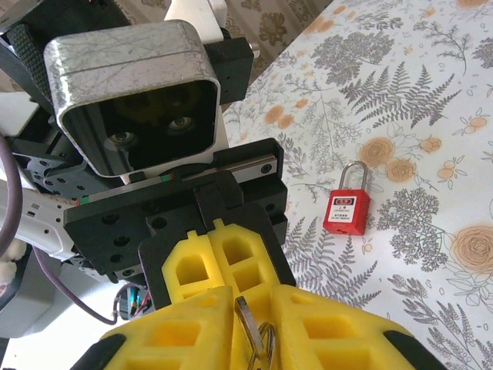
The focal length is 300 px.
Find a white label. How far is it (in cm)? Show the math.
Pixel: (343, 207)
Opposite edges: (342, 196), (342, 222)
Apparent span = 222 - 196 = 26 px
True span ≈ 2.9 cm
Distance = focal length · true span / apparent span = 300 · 2.9 / 26 = 33.5 cm
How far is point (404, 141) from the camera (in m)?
0.333
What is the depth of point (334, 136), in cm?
40.5
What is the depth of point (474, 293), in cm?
22.9
